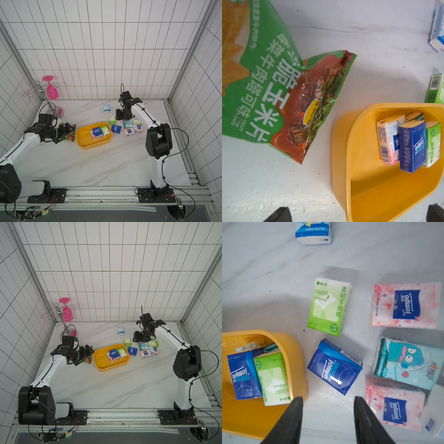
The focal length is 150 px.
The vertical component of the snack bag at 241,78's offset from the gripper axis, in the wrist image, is 7.2 centimetres up.
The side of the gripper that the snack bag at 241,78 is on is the left.
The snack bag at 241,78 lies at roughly 10.7 centimetres from the camera.
